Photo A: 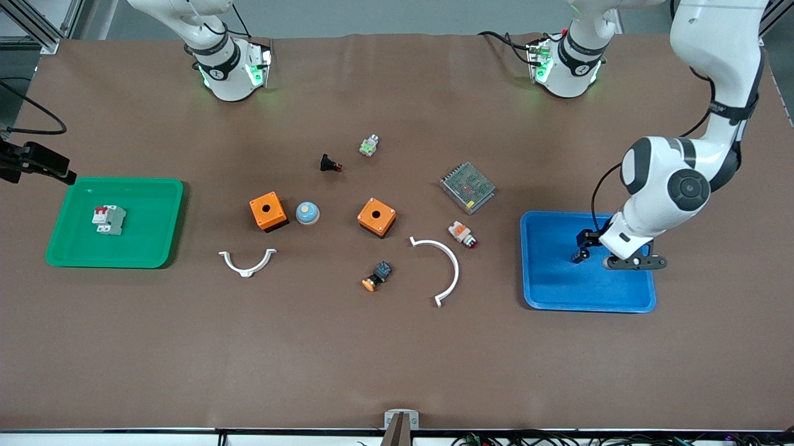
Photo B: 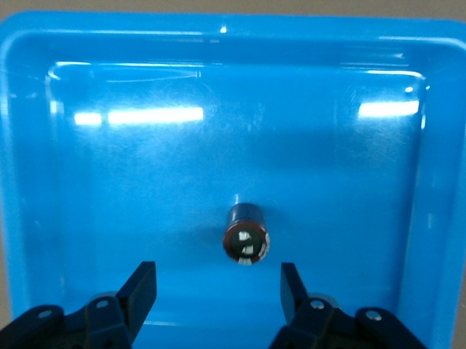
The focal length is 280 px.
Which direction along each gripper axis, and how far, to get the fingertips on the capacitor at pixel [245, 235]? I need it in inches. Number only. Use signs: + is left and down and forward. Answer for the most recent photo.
-0.7, -1.0, +0.6
